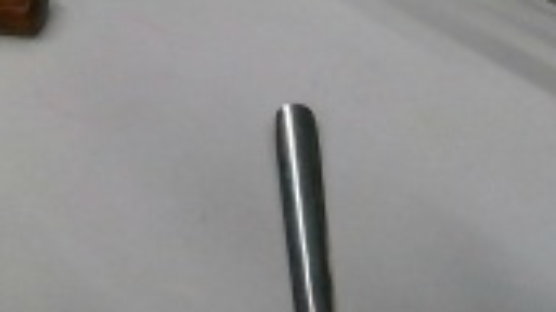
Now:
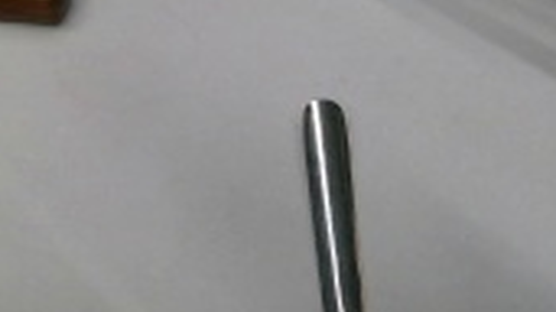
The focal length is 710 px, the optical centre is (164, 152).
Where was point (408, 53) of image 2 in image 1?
[379, 57]
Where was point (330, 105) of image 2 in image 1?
[300, 109]
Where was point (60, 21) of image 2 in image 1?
[37, 32]
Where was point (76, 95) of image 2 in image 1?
[53, 105]
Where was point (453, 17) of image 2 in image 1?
[424, 21]
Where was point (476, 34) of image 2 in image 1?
[446, 36]
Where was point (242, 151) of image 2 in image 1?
[216, 156]
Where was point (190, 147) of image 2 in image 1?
[165, 154]
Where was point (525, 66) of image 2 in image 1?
[493, 67]
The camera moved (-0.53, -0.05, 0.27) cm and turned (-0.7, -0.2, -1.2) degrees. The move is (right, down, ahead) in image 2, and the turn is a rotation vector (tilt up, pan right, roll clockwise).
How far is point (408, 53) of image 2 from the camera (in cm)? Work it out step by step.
Match in image 1: (379, 57)
Lens distortion: small
Without the rotation = (379, 57) rotated by (0.7, 0.2, 1.2) degrees = (384, 53)
Disparity in x = 384 - 408 = -24 px
Pixels from centre = 384 - 164 = 220 px
Depth = (focal length * move right - pixels from centre * move ahead) / disparity = (710 * (-0.53) - 220 * 0.27) / (-24) = (-376.3 - 59.4) / (-24) = -435.7 / (-24) = 18.2 cm
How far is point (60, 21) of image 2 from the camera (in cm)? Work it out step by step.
Match in image 1: (37, 32)
Lens distortion: small
Without the rotation = (37, 32) rotated by (0.7, 0.2, 1.2) degrees = (42, 21)
Disparity in x = 42 - 60 = -18 px
Pixels from centre = 42 - 164 = -122 px
Depth = (focal length * move right - pixels from centre * move ahead) / disparity = (710 * (-0.53) - (-122) * 0.27) / (-18) = (-376.3 - (-32.94)) / (-18) = -343.36 / (-18) = 19.1 cm
